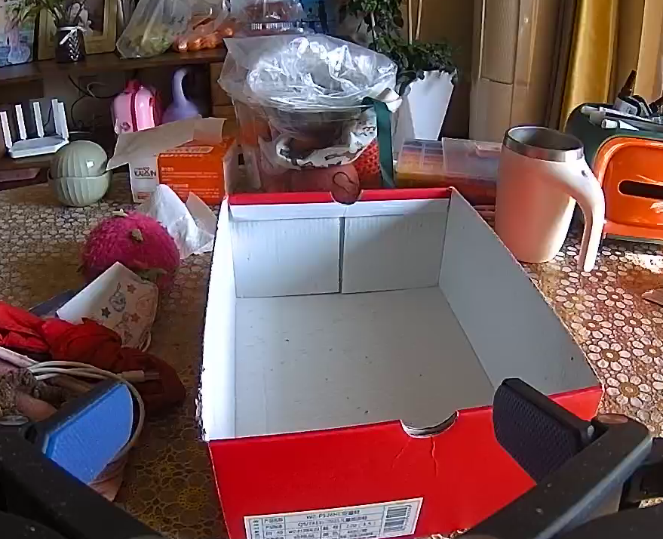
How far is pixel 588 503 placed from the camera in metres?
0.069

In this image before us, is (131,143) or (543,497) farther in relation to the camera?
(131,143)

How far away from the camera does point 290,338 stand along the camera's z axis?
0.488 m

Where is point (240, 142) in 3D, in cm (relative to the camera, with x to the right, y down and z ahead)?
(-11.4, -16.0, 69.5)

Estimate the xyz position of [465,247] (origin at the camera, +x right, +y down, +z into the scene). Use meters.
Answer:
(0.117, -0.018, 0.482)

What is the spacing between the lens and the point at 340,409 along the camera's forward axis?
16.35 inches

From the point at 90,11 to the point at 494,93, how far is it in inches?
59.70

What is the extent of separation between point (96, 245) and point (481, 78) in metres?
1.663

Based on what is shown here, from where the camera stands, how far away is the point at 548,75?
1.726 meters

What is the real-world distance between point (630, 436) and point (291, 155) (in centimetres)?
63.1

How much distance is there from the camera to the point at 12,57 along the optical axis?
185.8 cm

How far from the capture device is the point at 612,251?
63.3 cm

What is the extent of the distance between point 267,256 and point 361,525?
0.288 m

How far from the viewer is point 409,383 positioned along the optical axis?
43.9 cm

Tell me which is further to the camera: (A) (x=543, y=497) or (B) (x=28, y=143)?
(B) (x=28, y=143)

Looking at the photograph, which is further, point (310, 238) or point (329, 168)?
point (329, 168)

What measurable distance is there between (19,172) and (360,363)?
1.950m

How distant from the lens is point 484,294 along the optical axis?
0.446 m

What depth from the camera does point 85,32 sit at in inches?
72.85

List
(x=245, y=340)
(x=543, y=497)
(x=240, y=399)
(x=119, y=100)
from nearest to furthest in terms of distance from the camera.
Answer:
(x=543, y=497), (x=240, y=399), (x=245, y=340), (x=119, y=100)

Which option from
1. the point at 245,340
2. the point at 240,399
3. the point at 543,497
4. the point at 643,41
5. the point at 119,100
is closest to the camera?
the point at 543,497

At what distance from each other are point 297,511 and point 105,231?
1.119 ft

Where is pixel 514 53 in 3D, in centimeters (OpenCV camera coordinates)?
(61.2, -71.0, 170.5)
